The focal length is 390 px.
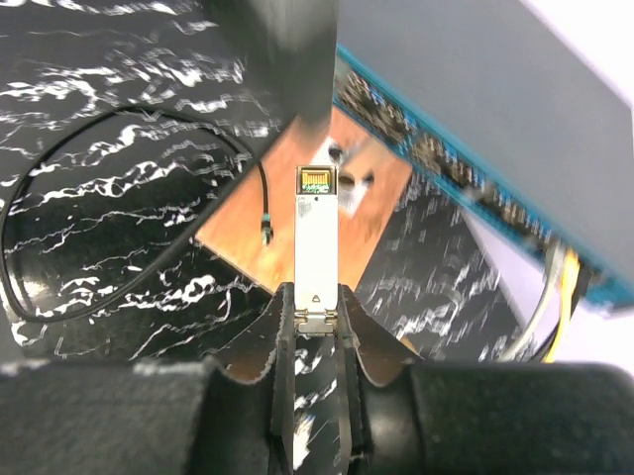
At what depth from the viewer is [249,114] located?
0.595 m

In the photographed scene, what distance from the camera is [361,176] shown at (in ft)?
1.777

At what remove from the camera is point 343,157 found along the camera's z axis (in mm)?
576

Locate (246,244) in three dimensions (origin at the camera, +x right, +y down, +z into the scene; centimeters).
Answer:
(-9.8, 0.4, 50.8)

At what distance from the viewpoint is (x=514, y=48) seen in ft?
1.217

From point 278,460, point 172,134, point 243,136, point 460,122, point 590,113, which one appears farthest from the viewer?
point 243,136

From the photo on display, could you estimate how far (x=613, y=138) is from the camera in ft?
1.304

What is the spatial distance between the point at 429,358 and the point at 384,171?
31.6 cm

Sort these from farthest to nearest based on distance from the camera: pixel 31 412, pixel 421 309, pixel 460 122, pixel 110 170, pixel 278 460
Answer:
pixel 421 309
pixel 110 170
pixel 460 122
pixel 278 460
pixel 31 412

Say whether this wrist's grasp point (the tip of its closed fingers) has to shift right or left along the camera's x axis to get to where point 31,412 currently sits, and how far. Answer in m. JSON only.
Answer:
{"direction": "left", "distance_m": 0.022}

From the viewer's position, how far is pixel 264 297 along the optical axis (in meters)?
0.509

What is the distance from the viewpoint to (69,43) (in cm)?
50.1

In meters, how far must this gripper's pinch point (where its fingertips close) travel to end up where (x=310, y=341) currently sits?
0.385

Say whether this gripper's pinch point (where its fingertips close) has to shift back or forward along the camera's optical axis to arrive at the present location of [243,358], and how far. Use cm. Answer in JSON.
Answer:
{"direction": "back", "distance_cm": 7.0}

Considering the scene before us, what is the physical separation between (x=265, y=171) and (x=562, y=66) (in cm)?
37.7

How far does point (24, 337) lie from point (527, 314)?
76.3 centimetres

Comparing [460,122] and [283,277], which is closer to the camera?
[460,122]

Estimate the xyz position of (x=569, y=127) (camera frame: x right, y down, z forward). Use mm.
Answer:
(233, -108, 361)

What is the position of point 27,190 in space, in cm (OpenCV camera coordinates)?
(-32.4, -5.7, 42.3)

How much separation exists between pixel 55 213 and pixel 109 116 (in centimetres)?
14.7

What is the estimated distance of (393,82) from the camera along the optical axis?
26.6 cm

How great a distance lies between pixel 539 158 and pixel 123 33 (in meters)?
0.560

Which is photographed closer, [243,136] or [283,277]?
[283,277]

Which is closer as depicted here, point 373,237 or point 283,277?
point 283,277

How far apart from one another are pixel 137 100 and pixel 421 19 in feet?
1.274

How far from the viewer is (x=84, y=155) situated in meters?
0.464

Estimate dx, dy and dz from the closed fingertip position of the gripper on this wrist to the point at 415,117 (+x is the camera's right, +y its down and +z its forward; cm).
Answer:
(6.8, -10.7, 12.2)
